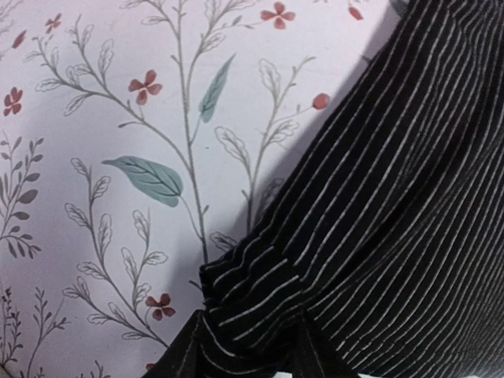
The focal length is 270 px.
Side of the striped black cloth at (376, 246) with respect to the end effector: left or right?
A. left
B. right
B. right
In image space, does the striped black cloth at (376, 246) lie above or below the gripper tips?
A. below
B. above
B. above
